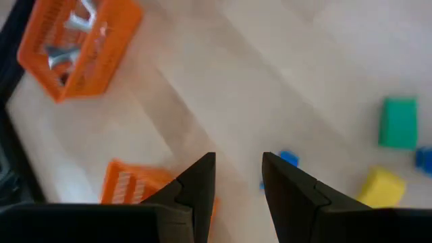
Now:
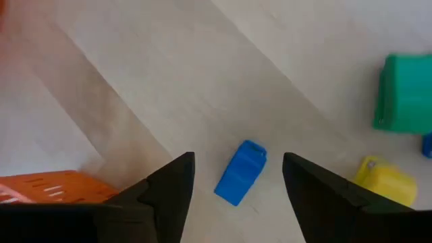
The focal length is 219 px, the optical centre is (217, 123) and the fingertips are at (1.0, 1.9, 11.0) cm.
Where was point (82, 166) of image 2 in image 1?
[159, 164]
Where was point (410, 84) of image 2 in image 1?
[399, 116]
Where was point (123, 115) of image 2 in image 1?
[194, 129]
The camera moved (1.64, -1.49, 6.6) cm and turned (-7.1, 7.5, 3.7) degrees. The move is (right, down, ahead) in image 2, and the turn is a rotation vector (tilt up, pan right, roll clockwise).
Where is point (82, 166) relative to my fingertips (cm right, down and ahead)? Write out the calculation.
Match in image 1: (159, 164)
Lens distortion: small
Corrected for the turn = (159, 164) rotated by (7.1, -7.5, -3.7) degrees = (130, 142)
Disparity in x = 130 - 82 = 48 px
Pixels from centre = 130 - 217 = -87 px
Depth = (focal length * move right - pixels from centre * move ahead) / disparity = (219 * 1.64 - (-87) * 6.6) / 48 = (359.16 - (-574.2)) / 48 = 933.36 / 48 = 19.4 cm
Right of the camera = (x - centre x) * depth / focal length = (82 - 217) * 19.4 / 219 = -12.0 cm
Down from the camera = (y - centre y) * depth / focal length = (166 - 123) * 19.4 / 219 = 3.8 cm
Offset = (right, down, depth) - fingertips = (-12.0, 3.8, 19.4) - (1.0, 1.9, 11.0) = (-13.0, 1.9, 8.4) cm
Between the fingers? no
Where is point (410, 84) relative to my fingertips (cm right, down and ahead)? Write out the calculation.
Match in image 1: (399, 116)
Lens distortion: small
Corrected for the turn = (399, 116) rotated by (7.1, -7.5, -3.7) degrees = (356, 80)
Disparity in x = 356 - 410 = -54 px
Pixels from centre = 356 - 217 = 139 px
Depth = (focal length * move right - pixels from centre * move ahead) / disparity = (219 * 1.64 - 139 * 6.6) / (-54) = (359.16 - 917.4) / (-54) = -558.24 / (-54) = 10.3 cm
Right of the camera = (x - centre x) * depth / focal length = (410 - 217) * 10.3 / 219 = 9.1 cm
Down from the camera = (y - centre y) * depth / focal length = (84 - 123) * 10.3 / 219 = -1.8 cm
Offset = (right, down, depth) - fingertips = (9.1, -1.8, 10.3) - (1.0, 1.9, 11.0) = (8.1, -3.7, -0.7) cm
Between the fingers? no
